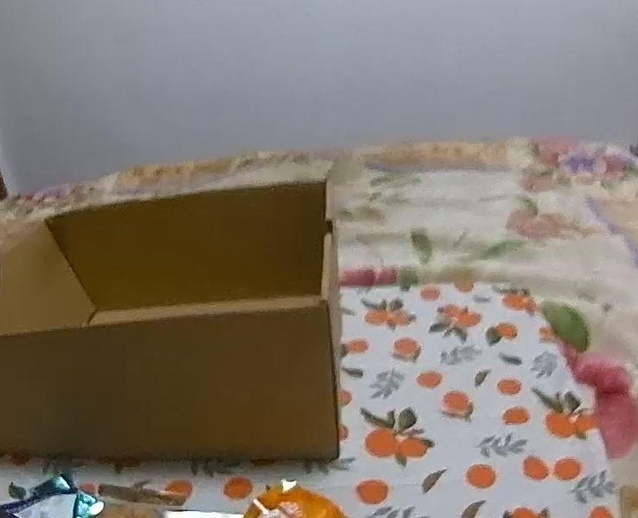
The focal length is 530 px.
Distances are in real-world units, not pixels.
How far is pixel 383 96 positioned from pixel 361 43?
0.20 meters

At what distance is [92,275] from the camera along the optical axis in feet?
1.79

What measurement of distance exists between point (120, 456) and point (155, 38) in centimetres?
173.4

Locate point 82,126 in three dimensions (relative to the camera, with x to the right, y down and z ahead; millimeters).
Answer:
(-893, -556, 1876)

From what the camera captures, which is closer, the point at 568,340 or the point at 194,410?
the point at 194,410

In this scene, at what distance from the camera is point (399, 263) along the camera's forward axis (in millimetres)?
653

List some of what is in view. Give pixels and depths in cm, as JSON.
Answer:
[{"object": "box", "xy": [144, 383], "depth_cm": 31.8}]

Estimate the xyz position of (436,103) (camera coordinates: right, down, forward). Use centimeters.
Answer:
(42.4, -56.7, 180.3)

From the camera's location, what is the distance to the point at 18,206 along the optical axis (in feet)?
3.42

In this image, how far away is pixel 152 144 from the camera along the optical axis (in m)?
1.91

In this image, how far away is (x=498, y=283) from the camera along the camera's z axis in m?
0.58

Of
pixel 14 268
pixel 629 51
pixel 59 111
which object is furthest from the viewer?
pixel 59 111

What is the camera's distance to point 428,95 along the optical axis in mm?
1794

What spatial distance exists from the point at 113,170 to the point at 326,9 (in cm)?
101.5

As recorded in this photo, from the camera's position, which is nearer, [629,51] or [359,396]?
[359,396]

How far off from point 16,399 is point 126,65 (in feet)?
5.70

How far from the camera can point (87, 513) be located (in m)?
0.29

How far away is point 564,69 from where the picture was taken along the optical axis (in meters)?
1.70
